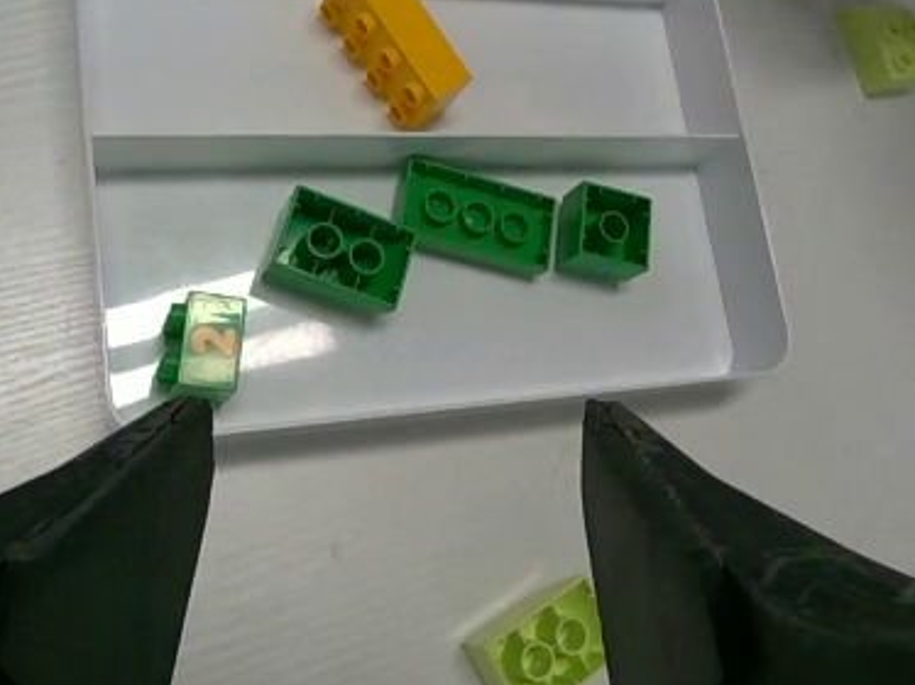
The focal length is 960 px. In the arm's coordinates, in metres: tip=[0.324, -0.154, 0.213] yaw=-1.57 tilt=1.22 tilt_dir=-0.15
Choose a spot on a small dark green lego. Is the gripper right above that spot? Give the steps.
Small dark green lego: pixel (463, 216)
Spot straight below the gripper: (202, 525)
Offset right in the picture ≈ 0.089 m
Offset up in the picture ≈ 0.119 m
Picture right, in the arm's axes = (cos(yaw), sin(yaw)) = (cos(-1.57), sin(-1.57)) = (0.001, -1.000)
Picture up, in the arm's axes = (-sin(yaw), cos(yaw)) = (1.000, 0.001)
Move = offset right × picture right + offset up × picture up = 0.089 × (0.001, -1.000) + 0.119 × (1.000, 0.001) = (0.119, -0.089) m
Goal = tip + move = (0.324, -0.154) + (0.119, -0.089) = (0.443, -0.243) m
Distance to move = √(0.119² + (-0.089)²) = 0.149 m
Lined up (within 0.02 m)? 0.149 ≥ 0.02, so no
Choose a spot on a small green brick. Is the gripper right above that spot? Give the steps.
Small green brick: pixel (539, 647)
Spot straight below the gripper: (202, 525)
Offset right in the picture ≈ 0.119 m
Offset up in the picture ≈ -0.040 m
Picture right, in the arm's axes = (cos(yaw), sin(yaw)) = (cos(-1.57), sin(-1.57)) = (0.001, -1.000)
Picture up, in the arm's axes = (-sin(yaw), cos(yaw)) = (1.000, 0.001)
Move = offset right × picture right + offset up × picture up = 0.119 × (0.001, -1.000) + (-0.040) × (1.000, 0.001) = (-0.040, -0.119) m
Goal = tip + move = (0.324, -0.154) + (-0.040, -0.119) = (0.284, -0.273) m
Distance to move = √((-0.040)² + (-0.119)²) = 0.126 m
Lined up (within 0.02 m)? 0.126 ≥ 0.02, so no
